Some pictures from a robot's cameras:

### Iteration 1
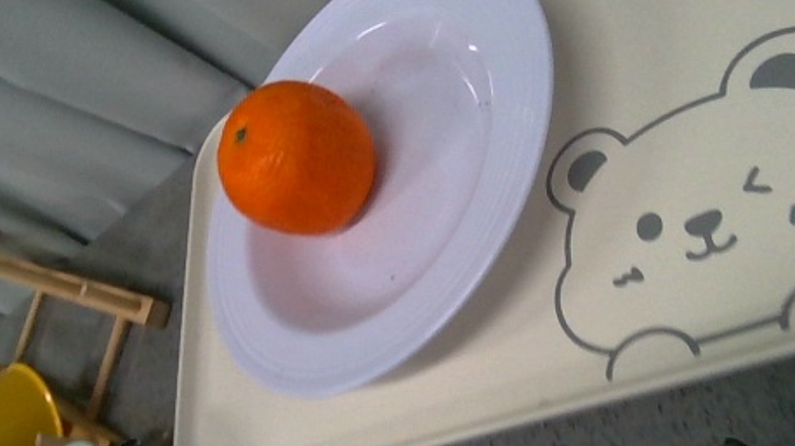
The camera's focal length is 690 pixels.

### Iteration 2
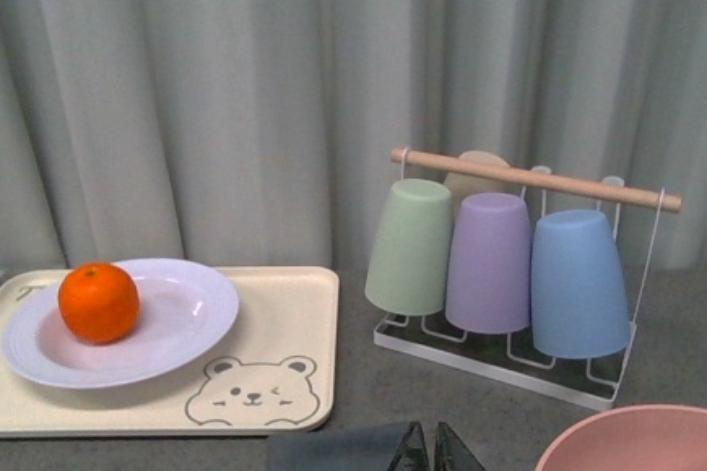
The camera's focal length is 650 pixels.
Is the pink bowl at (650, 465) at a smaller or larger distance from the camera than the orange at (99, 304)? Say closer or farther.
Closer.
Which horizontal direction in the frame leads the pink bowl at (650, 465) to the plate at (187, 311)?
Left.
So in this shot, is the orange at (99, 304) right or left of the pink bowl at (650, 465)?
Left.
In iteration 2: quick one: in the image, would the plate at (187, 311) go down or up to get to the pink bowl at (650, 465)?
Down.
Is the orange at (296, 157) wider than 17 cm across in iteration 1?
No.
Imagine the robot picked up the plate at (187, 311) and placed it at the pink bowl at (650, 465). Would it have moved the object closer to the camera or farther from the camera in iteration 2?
Closer.
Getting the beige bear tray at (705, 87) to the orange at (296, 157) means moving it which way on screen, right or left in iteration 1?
Left.
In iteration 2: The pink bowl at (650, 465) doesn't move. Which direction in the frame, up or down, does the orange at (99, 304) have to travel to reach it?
Down.
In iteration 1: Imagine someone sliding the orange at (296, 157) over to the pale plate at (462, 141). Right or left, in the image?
Right.
